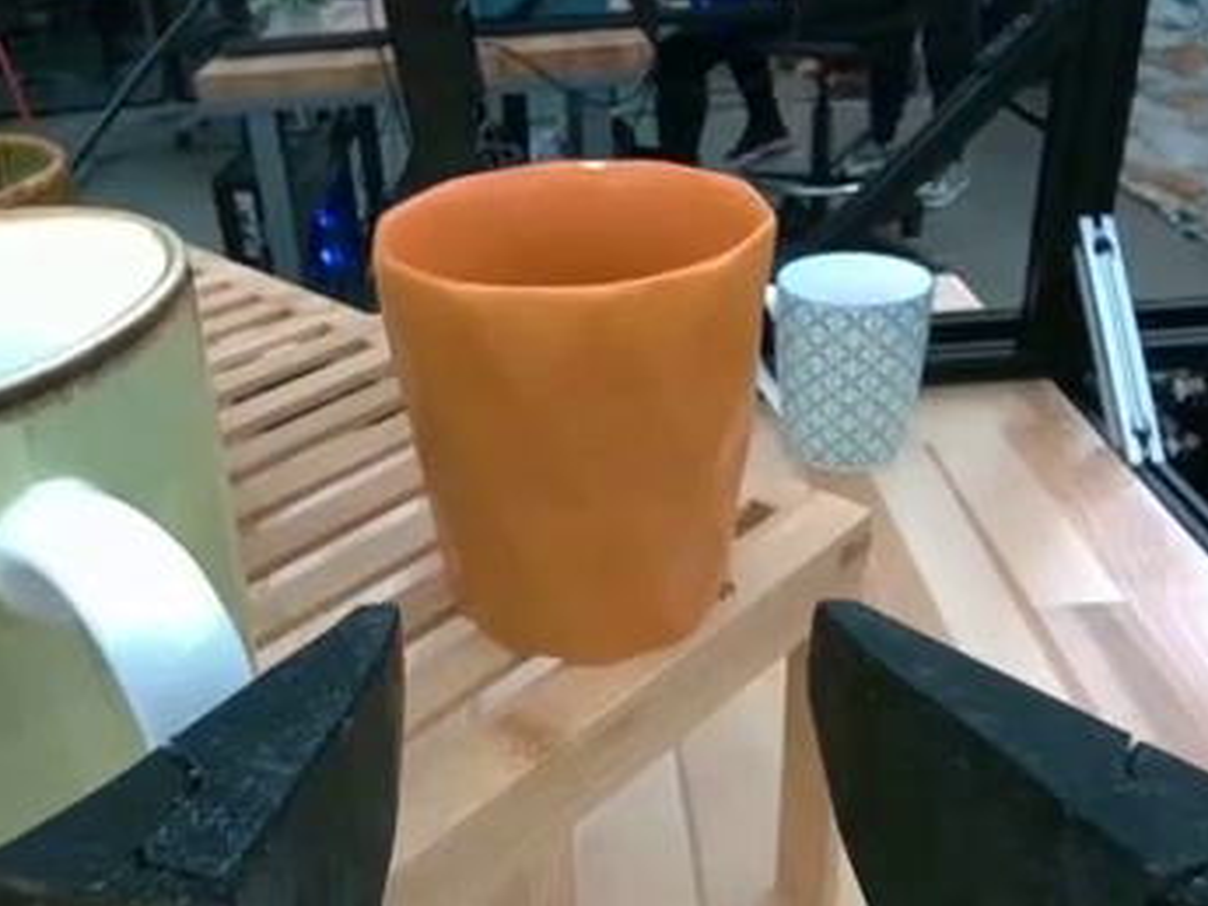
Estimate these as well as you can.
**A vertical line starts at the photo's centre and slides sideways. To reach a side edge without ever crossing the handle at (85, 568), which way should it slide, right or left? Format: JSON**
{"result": "right"}

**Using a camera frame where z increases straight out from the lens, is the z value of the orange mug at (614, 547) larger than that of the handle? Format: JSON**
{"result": "yes"}

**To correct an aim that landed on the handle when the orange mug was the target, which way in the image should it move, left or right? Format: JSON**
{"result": "right"}

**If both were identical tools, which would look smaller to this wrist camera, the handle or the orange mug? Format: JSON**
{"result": "the orange mug"}

